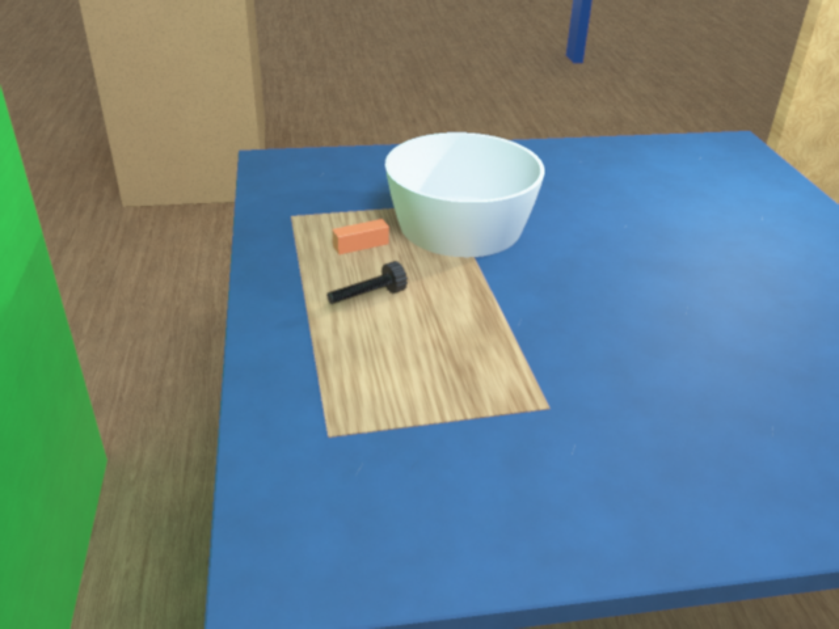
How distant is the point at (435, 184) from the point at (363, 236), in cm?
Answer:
around 17.9 cm
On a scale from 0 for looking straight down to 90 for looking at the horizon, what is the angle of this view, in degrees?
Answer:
around 54°
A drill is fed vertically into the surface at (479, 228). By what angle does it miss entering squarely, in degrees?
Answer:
around 77°
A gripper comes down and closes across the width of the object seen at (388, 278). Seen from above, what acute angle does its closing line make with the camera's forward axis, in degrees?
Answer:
around 33°
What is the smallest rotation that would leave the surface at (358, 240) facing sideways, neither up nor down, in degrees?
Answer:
around 1°
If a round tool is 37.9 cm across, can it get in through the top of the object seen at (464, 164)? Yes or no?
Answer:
no
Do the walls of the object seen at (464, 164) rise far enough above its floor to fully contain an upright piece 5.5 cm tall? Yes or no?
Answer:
yes
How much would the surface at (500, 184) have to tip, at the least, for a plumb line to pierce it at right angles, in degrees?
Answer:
around 75°
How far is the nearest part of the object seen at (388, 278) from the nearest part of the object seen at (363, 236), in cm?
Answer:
around 8.3 cm
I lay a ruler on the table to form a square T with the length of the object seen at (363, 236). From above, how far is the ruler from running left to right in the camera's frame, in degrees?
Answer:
around 64°
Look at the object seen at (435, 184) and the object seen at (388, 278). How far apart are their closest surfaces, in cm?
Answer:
around 7.9 cm
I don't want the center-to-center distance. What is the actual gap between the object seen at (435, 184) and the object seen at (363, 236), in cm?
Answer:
around 2.1 cm
